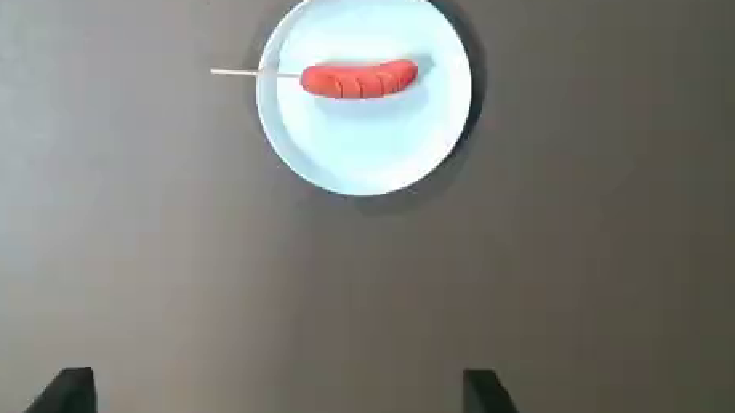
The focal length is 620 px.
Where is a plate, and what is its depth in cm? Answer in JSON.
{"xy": [362, 149], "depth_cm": 55.9}
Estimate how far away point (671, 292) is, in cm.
58.2
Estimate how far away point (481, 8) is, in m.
0.530
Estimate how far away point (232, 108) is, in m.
0.558
